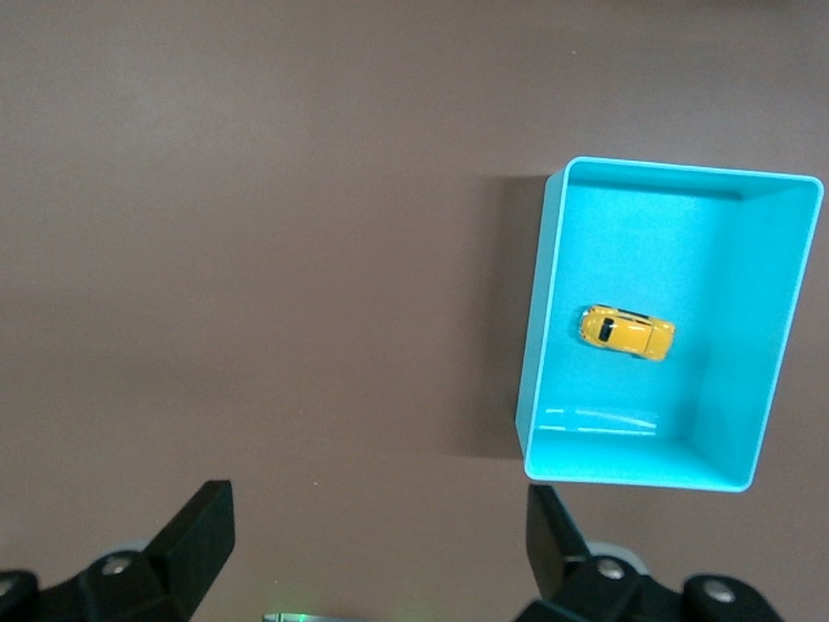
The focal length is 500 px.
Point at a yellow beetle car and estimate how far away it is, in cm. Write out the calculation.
Pixel: (617, 329)
Edge pixels: (582, 321), (671, 343)
Apparent span = √((671 − 582)² + (343 − 321)²) = 92 px
Actual span ≈ 10.1 cm
Depth = focal length × actual span ÷ apparent span = 500 × 10.1 ÷ 92 = 54.9 cm
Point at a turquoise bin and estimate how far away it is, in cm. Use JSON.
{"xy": [694, 246], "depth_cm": 56.7}
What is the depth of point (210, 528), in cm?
13.4
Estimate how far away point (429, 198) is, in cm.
55.5
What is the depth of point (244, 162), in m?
0.55
